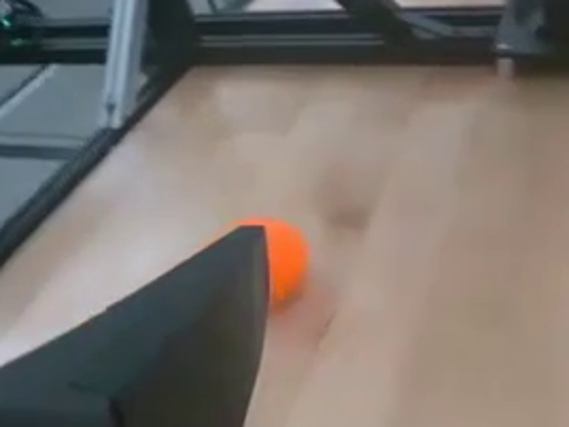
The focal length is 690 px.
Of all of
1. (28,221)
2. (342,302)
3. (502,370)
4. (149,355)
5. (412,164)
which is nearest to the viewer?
(149,355)

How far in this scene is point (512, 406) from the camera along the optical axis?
0.31 meters

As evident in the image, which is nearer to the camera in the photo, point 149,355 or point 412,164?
point 149,355

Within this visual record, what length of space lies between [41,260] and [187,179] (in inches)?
4.33

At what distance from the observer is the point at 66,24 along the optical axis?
2.460ft

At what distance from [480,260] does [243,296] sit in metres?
0.31

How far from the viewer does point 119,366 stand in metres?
0.07

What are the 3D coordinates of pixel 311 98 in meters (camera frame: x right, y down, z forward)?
(0.023, -0.095, 0.569)

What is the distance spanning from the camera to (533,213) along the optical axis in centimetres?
40.1

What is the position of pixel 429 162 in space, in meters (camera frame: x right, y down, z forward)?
(0.100, -0.035, 0.464)

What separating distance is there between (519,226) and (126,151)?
0.32m

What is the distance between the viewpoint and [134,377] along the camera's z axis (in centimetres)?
6.5

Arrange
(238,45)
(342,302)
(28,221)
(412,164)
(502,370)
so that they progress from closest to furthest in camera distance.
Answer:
(502,370) < (342,302) < (412,164) < (28,221) < (238,45)

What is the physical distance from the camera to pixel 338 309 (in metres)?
0.38

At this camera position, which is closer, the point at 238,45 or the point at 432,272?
the point at 432,272

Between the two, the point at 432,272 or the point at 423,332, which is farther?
the point at 432,272

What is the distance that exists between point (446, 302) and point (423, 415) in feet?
0.23

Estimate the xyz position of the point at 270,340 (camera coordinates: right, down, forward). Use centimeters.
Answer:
(-0.6, 6.7, 37.6)

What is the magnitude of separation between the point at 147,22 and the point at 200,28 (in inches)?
1.96

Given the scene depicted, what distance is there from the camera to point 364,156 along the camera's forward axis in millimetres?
486

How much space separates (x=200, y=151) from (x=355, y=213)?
0.509 feet

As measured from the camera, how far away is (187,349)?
0.07 metres

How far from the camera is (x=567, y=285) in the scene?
35.4 centimetres
